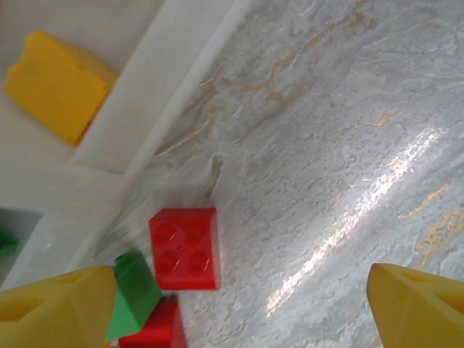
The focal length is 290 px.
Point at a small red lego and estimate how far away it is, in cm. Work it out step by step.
Position in the image: (184, 233)
Edges: (182, 209), (188, 289)
Size in pixels = sqrt((188 - 182)**2 + (289 - 209)**2) = 80 px
Real size ~ 4.2 cm
Distance from the camera = focal length * real size / size in pixels = 290 * 4.2 / 80 = 15.2 cm
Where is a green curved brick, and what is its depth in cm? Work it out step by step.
Position in the image: (138, 296)
Edges: (131, 334), (140, 253)
Size in pixels = sqrt((140 - 131)**2 + (334 - 253)**2) = 81 px
Real size ~ 4.2 cm
Distance from the camera = focal length * real size / size in pixels = 290 * 4.2 / 81 = 15.0 cm
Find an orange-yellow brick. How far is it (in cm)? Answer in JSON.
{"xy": [59, 81], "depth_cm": 11.7}
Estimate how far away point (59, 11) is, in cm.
14.2
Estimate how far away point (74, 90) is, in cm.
11.7
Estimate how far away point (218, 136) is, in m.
0.149
